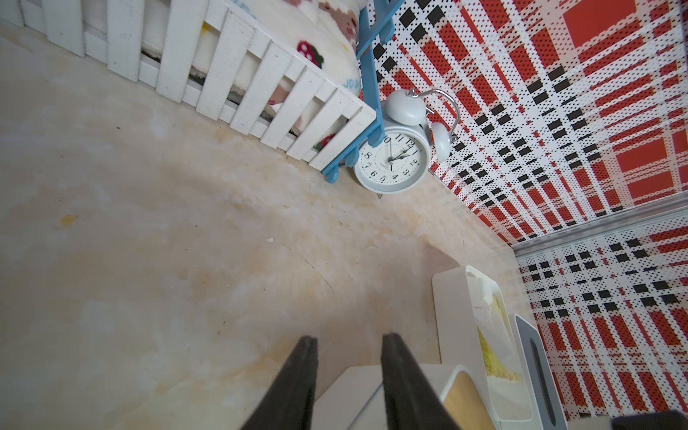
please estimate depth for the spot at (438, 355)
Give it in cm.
34.2 cm, roughly.

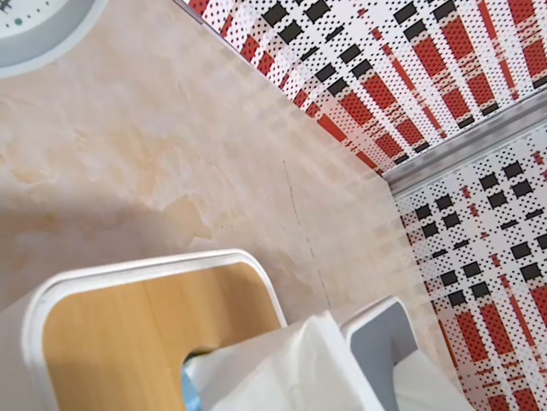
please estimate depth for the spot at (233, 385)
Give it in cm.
14.1 cm, roughly.

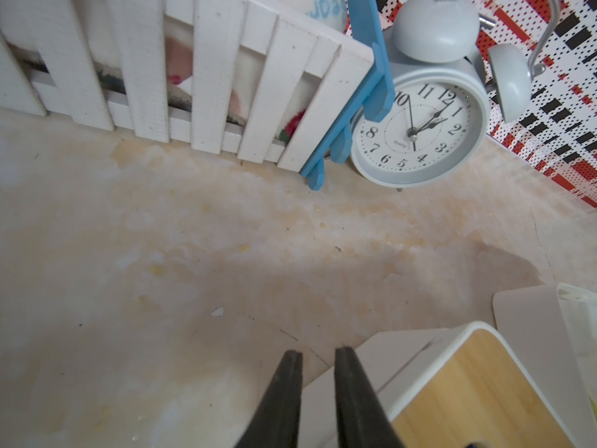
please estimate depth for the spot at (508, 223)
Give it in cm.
33.3 cm, roughly.

